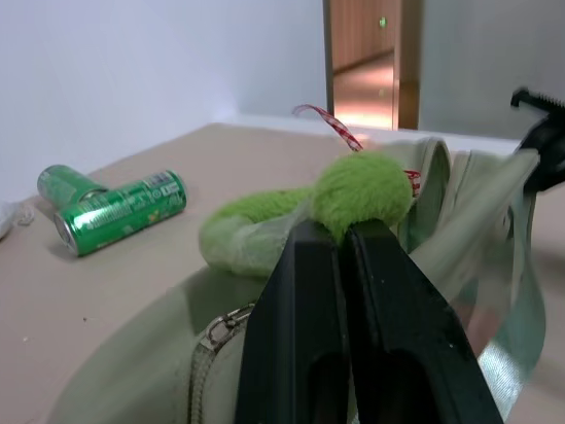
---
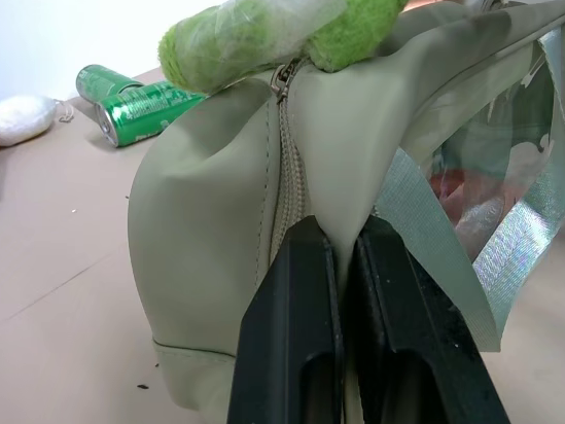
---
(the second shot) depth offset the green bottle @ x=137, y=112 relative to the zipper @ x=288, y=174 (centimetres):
35.0
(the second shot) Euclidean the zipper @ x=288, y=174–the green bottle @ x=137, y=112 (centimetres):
39.9
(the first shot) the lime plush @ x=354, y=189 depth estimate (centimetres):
8.9
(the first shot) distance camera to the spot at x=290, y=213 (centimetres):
11.8
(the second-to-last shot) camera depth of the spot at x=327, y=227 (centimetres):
8.4
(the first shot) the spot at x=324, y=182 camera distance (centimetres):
9.2
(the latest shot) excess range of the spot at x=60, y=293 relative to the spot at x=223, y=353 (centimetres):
15.1
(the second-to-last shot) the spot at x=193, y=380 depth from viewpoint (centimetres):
8.1
